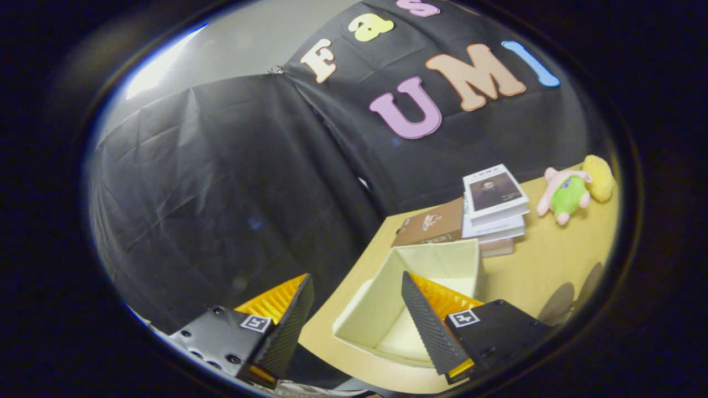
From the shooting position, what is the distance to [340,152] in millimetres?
1002

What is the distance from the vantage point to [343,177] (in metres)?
0.964

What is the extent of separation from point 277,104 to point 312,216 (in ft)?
2.552

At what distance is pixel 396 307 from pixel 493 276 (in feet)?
0.817

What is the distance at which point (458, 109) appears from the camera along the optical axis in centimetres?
59.6

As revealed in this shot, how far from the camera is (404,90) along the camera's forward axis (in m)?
0.675

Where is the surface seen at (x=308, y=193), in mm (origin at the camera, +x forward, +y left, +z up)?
(817, 232, 66)

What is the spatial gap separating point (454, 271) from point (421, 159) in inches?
27.67

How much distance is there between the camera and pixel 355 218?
974 millimetres

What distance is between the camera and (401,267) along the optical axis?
0.388m

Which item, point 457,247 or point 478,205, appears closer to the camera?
point 457,247

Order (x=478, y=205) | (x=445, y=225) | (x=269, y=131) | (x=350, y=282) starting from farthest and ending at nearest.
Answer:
(x=269, y=131)
(x=350, y=282)
(x=445, y=225)
(x=478, y=205)

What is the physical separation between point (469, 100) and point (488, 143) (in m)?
0.236

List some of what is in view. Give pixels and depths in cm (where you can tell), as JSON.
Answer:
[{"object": "brown book", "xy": [431, 226], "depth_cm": 55.3}, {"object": "table", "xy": [531, 266]}, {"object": "storage box", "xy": [386, 309], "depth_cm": 32.5}, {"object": "plush toy", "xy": [572, 191]}]

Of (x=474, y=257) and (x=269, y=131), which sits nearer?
(x=474, y=257)

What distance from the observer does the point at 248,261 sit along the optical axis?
0.569 meters

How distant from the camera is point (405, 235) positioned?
0.637m

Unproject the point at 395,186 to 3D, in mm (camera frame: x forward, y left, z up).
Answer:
(1067, -220, 135)
